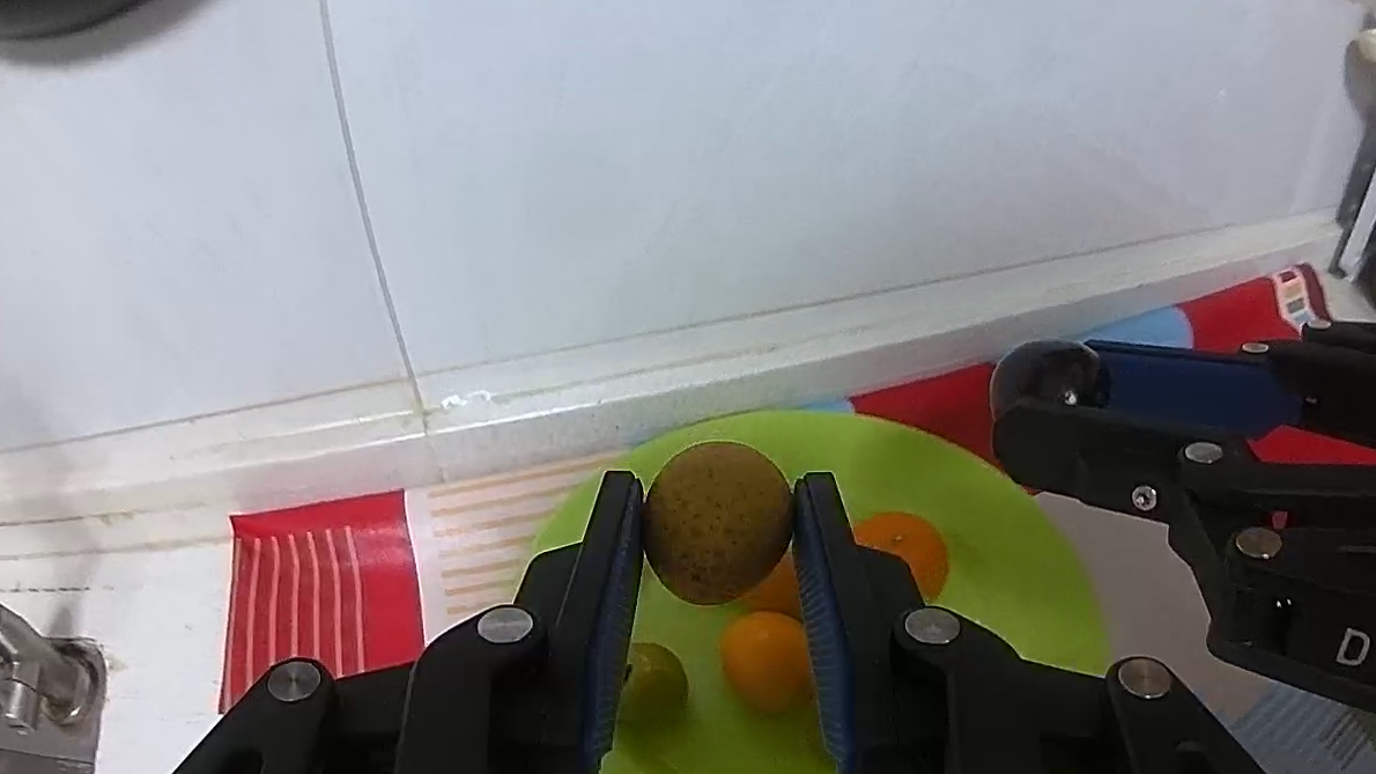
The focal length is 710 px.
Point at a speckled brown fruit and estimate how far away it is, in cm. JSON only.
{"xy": [715, 537], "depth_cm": 10.6}
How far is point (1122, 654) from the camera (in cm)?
22.9
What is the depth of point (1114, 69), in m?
0.30
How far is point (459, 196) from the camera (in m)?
0.24
